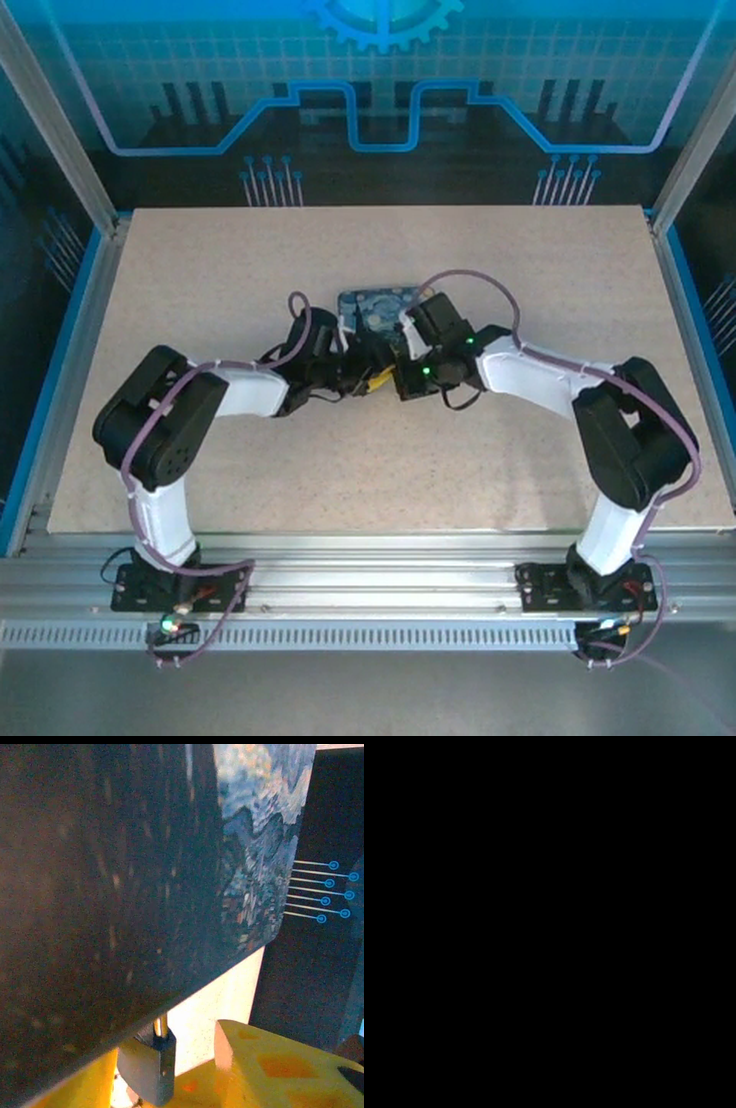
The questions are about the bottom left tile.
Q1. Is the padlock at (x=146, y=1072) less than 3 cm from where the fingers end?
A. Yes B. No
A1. A

